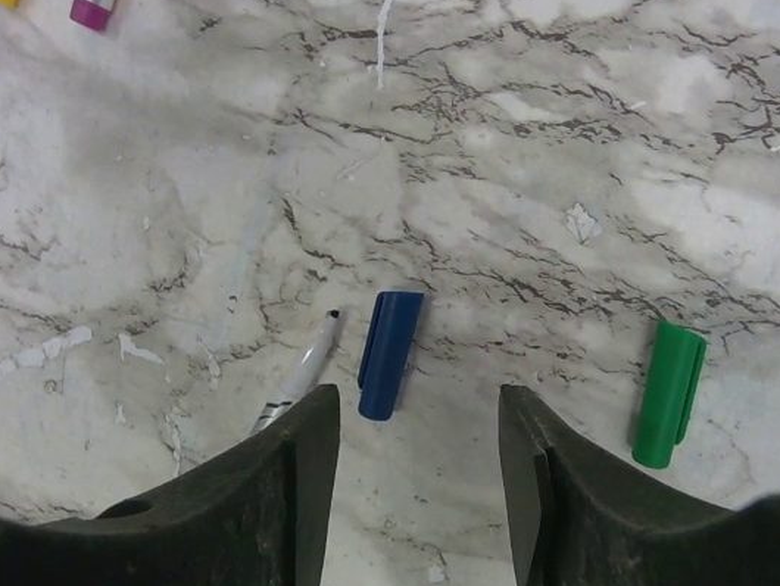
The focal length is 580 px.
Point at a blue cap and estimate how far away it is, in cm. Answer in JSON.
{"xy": [395, 314], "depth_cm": 17.1}
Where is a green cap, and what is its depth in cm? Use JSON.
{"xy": [670, 380], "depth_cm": 15.9}
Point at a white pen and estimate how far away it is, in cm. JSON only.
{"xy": [303, 376], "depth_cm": 19.0}
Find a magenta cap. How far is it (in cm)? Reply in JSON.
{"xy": [91, 15], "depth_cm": 17.9}
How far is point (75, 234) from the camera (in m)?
0.200
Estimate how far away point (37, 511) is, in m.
0.222
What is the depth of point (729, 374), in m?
0.165
